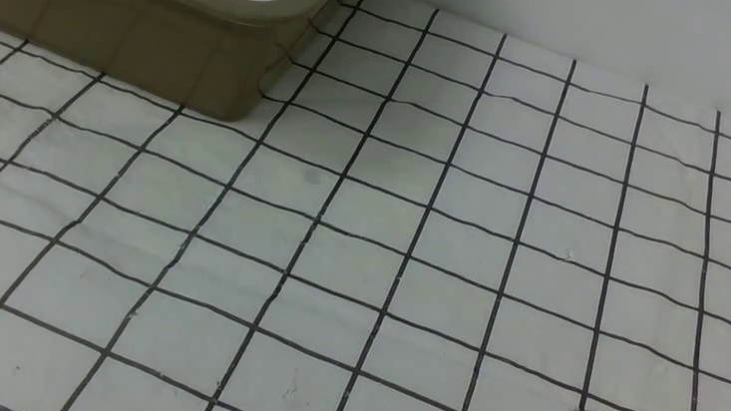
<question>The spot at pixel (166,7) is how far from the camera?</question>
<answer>roughly 42.7 cm</answer>
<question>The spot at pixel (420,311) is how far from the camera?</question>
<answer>roughly 41.4 cm</answer>
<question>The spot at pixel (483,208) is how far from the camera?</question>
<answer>roughly 47.8 cm</answer>
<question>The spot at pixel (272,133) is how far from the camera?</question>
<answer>roughly 48.5 cm</answer>
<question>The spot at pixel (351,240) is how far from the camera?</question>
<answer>roughly 43.8 cm</answer>
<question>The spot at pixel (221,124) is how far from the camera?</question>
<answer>roughly 48.1 cm</answer>
